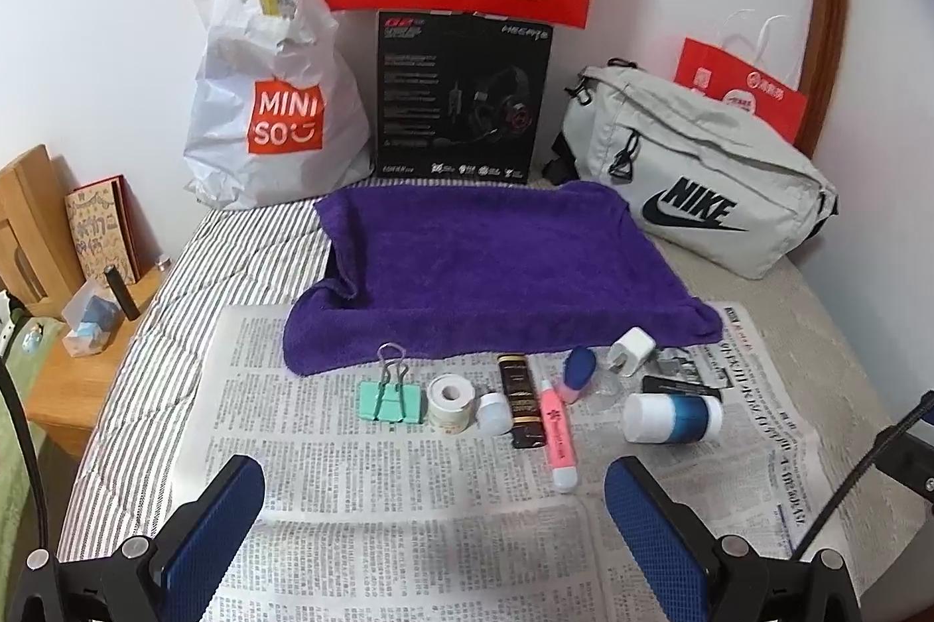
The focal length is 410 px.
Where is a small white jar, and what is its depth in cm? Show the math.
Location: (492, 411)
Edge pixels: (487, 393), (498, 436)
Size in pixels = sqrt((498 - 487)^2 + (436 - 393)^2) = 44 px
Real size ≈ 3.0 cm
Distance from the camera = focal length * real size / size in pixels = 410 * 3.0 / 44 = 28.0 cm
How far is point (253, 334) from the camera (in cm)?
32.0
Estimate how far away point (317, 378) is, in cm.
29.8
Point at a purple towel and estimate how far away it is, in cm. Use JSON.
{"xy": [489, 260], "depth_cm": 39.8}
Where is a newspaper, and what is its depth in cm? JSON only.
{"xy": [416, 579], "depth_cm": 19.9}
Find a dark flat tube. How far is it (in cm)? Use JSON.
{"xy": [523, 400], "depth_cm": 28.3}
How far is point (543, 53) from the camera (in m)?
0.389
